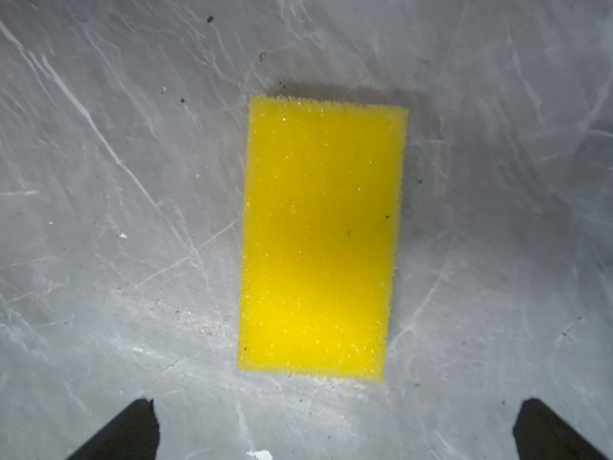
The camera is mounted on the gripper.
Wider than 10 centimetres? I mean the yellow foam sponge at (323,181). No
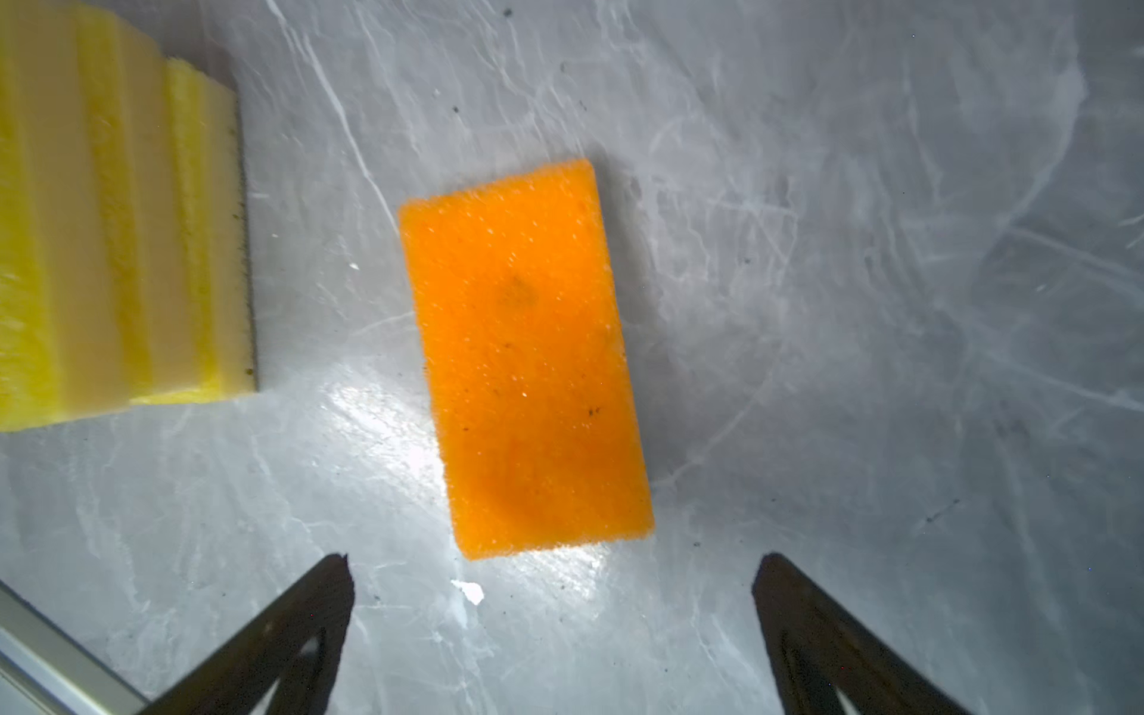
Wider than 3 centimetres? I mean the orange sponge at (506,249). Yes
